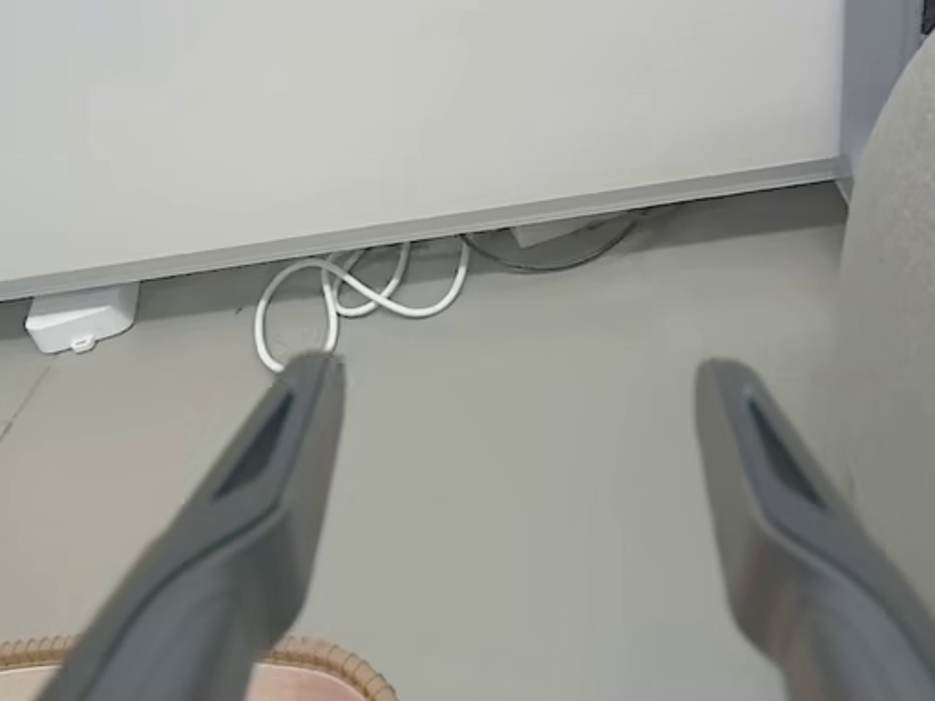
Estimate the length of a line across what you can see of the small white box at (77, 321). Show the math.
True span ≈ 9.7 cm
Edges: (28, 329), (135, 313)
Span in pixels = √((135 - 28)² + (329 - 313)²) = 108 px
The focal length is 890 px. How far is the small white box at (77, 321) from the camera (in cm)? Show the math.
Depth = focal length × true span / span in pixels = 890 × 9.7 / 108 = 79.9 cm
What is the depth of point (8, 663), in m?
0.396
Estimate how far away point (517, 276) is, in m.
0.787
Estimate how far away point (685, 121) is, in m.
0.676
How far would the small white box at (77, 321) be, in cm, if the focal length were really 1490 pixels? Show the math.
Depth = focal length × true span / span in pixels = 1490 × 9.7 / 108 = 133.8 cm
